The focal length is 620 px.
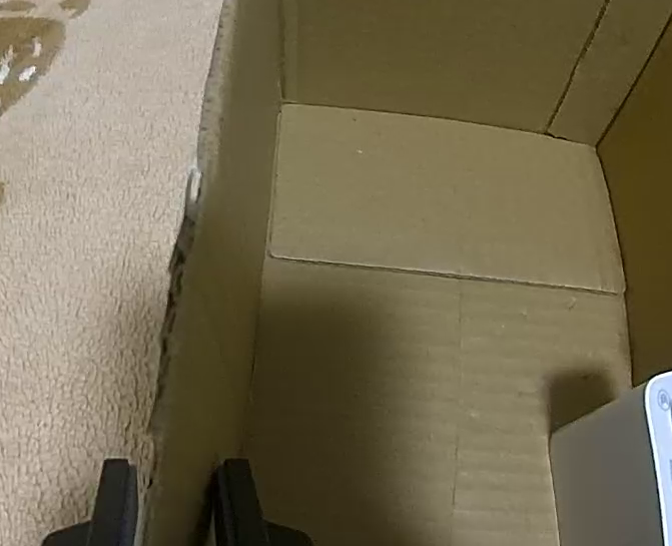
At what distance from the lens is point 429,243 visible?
0.711ft

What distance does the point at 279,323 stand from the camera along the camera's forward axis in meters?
0.20

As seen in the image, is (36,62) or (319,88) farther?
(36,62)

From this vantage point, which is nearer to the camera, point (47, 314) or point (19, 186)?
point (47, 314)

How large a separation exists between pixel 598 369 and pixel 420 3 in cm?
13.5

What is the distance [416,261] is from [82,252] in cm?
12.4

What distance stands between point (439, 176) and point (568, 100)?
0.06m

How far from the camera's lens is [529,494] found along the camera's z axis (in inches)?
7.15

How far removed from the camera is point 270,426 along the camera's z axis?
184 millimetres

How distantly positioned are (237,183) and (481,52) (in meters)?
0.12

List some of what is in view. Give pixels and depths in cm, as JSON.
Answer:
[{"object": "white charger plug", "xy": [650, 484], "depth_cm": 13.2}]

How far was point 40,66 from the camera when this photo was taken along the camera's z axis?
27.8cm

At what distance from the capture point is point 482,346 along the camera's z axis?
202mm

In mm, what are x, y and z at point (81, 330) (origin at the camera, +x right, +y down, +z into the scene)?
(-90, 20, 206)

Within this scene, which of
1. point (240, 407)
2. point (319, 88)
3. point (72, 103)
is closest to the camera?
point (240, 407)

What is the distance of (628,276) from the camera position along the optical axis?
217mm

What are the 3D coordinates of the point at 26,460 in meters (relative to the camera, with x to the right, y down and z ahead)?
(-0.103, 0.064, 0.183)

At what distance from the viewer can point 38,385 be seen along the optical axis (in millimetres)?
197
